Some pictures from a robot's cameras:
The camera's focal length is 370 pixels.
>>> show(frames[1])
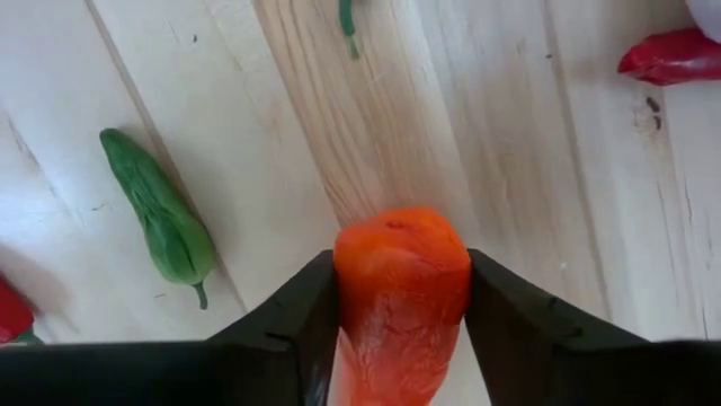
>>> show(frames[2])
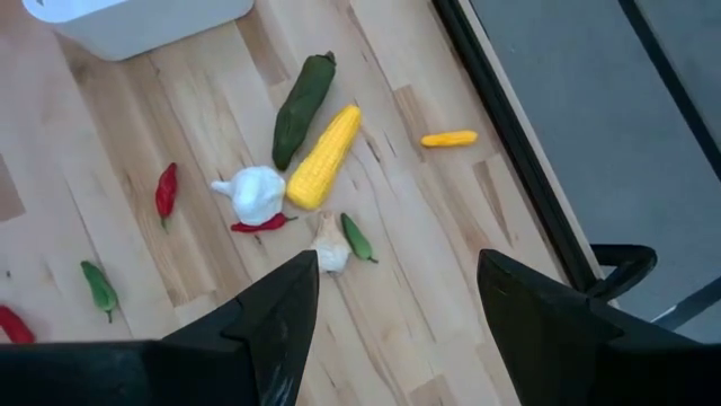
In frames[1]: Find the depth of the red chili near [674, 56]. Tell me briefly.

Around 9.3cm.

